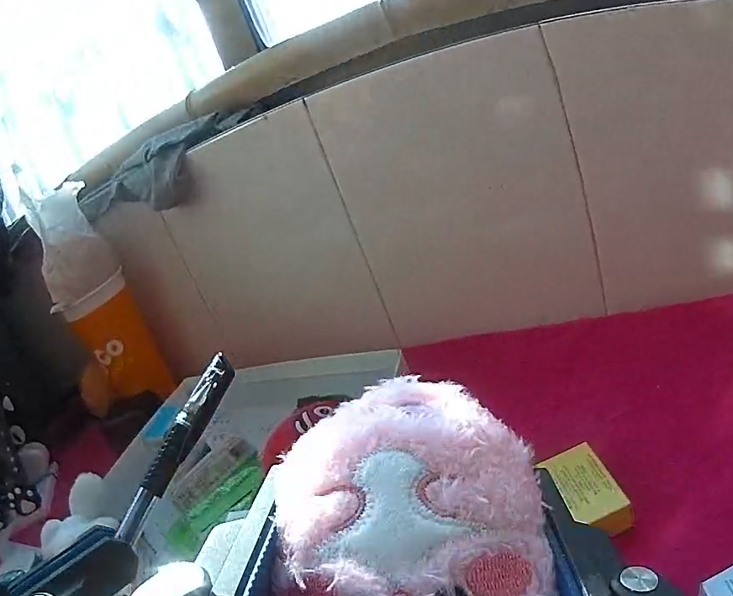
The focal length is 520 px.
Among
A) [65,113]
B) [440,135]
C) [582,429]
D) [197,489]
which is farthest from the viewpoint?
[65,113]

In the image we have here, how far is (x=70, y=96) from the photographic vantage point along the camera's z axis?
706 millimetres

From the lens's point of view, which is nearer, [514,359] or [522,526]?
[522,526]

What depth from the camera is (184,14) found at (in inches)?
23.39

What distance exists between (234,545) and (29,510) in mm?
538

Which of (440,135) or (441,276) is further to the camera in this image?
(441,276)

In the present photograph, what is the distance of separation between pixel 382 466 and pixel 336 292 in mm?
408

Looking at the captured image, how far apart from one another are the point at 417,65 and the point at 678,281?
0.279 m

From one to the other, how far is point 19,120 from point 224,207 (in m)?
0.621

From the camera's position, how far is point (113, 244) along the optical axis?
1.797ft

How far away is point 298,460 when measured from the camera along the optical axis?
4.00 inches

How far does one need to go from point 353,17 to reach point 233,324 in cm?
33.6

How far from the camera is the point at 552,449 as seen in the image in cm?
30.9

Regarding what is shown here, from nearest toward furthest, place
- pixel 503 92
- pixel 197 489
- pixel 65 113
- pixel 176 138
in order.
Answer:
pixel 197 489 < pixel 503 92 < pixel 176 138 < pixel 65 113

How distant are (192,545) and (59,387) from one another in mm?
542

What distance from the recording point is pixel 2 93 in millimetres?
739

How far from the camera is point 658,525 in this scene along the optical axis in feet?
0.737

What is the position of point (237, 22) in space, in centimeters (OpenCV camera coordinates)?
(-14.8, -31.2, 51.2)

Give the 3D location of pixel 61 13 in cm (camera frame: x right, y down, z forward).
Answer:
(-49.7, -47.4, 64.0)

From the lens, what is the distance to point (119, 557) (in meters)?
0.155

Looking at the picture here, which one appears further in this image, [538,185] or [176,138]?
[176,138]

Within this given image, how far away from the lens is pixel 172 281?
0.549 metres

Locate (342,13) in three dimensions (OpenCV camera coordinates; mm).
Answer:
(-25, -249, 405)
